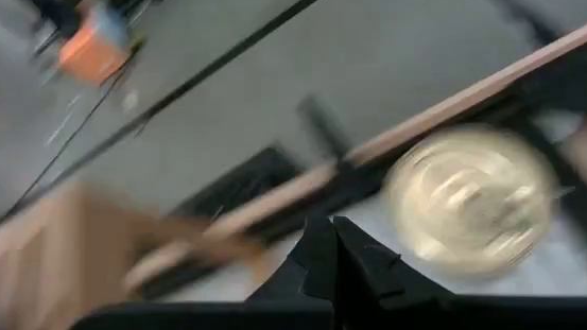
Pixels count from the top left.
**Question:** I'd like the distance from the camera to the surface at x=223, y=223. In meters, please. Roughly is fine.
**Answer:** about 0.3 m

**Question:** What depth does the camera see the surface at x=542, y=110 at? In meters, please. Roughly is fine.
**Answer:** about 0.2 m

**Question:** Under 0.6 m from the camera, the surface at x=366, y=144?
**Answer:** yes

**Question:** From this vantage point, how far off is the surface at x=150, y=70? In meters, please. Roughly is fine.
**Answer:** about 1.9 m

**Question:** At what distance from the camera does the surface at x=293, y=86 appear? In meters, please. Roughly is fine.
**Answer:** about 1.4 m

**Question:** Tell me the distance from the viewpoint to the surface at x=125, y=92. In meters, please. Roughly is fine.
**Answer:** about 1.9 m

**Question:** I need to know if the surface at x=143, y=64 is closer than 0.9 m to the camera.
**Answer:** no

